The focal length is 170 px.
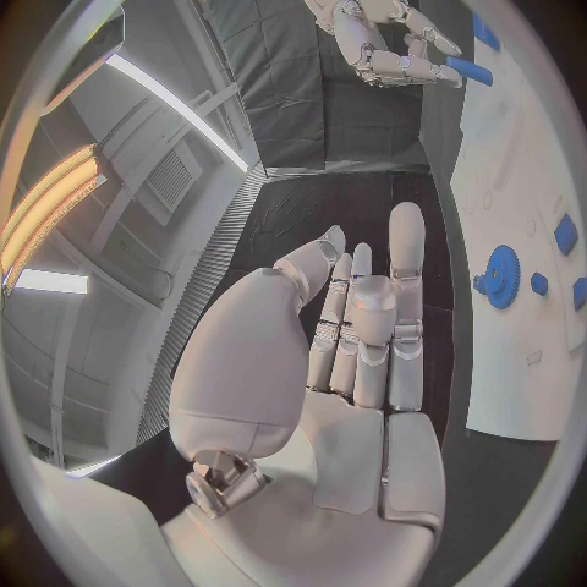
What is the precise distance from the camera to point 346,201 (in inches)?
38.97

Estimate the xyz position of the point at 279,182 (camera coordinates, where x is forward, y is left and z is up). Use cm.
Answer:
(136.8, 15.4, 80.3)

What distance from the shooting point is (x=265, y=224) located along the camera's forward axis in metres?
1.172

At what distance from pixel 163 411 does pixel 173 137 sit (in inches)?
81.67

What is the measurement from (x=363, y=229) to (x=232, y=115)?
2548 mm

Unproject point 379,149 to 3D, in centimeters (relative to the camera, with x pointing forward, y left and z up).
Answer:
(91.8, -58.4, 81.2)

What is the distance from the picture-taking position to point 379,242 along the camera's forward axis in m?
0.802

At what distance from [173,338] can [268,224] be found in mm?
1043

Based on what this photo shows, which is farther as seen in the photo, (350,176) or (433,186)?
(350,176)

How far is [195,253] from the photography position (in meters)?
1.396

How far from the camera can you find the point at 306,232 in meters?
0.996

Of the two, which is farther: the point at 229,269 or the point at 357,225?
the point at 229,269

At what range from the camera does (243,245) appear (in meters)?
1.170

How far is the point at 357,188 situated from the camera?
100.3 centimetres

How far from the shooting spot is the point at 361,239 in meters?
0.837

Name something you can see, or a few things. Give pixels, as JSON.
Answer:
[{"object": "peg", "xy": [467, 71]}]

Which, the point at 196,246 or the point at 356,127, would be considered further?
the point at 196,246

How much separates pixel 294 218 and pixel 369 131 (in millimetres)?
729
